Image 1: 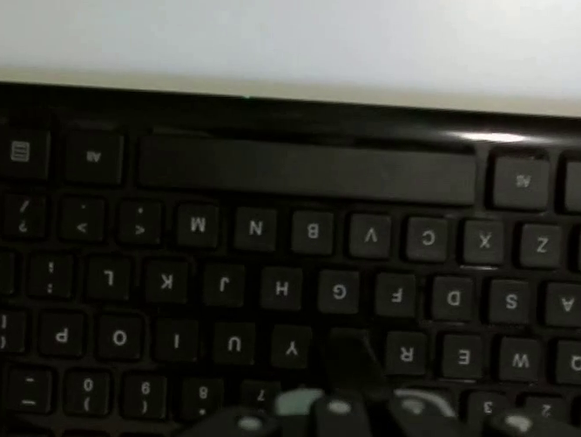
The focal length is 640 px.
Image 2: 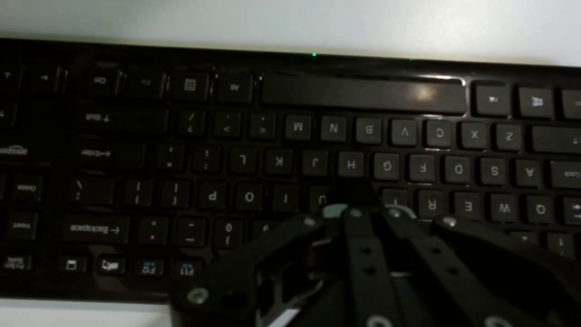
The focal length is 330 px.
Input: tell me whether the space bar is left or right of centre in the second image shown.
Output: Right.
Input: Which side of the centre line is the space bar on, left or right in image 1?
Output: Left.
